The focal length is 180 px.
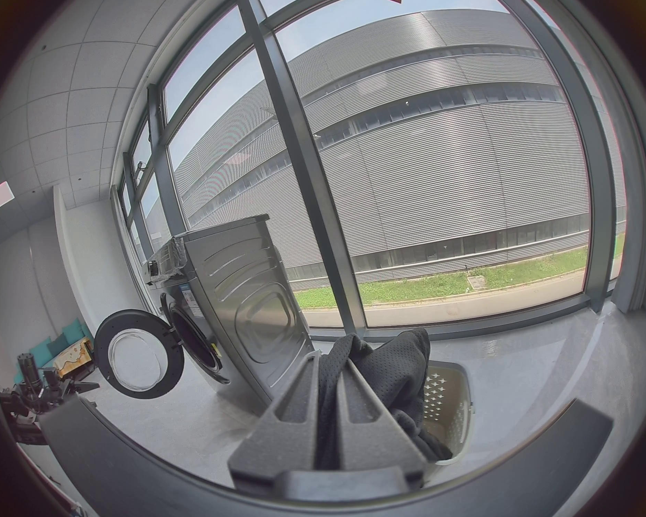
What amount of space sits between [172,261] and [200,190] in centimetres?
119.0

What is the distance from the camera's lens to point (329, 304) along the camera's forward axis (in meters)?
1.061

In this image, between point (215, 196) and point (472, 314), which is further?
point (215, 196)

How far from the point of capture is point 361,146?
69.4cm

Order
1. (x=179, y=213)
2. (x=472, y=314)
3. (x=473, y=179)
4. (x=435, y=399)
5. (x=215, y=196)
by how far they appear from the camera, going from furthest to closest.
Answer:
(x=179, y=213) > (x=215, y=196) > (x=472, y=314) > (x=473, y=179) > (x=435, y=399)

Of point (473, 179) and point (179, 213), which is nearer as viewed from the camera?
point (473, 179)

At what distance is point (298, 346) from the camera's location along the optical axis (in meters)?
0.739

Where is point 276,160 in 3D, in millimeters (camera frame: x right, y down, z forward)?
(-249, -526, 872)

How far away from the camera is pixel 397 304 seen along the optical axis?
89.5 centimetres

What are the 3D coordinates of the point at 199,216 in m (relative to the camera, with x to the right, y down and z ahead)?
(-1.075, -0.370, 1.351)

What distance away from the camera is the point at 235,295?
523 mm

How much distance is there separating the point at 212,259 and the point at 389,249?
72.4 cm

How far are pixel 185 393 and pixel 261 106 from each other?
6.081 feet

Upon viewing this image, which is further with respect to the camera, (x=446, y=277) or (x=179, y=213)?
(x=179, y=213)

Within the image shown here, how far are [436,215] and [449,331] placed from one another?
583mm

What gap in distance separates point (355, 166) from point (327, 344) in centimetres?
101.5

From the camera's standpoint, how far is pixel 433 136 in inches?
22.21

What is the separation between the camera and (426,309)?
0.835m

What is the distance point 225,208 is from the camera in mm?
1162

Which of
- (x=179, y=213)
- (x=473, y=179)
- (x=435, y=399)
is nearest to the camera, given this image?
(x=435, y=399)

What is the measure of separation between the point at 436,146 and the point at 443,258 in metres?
0.482

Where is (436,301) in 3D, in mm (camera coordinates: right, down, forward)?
(573, 218, 799)

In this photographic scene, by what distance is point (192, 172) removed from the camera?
122.8 cm
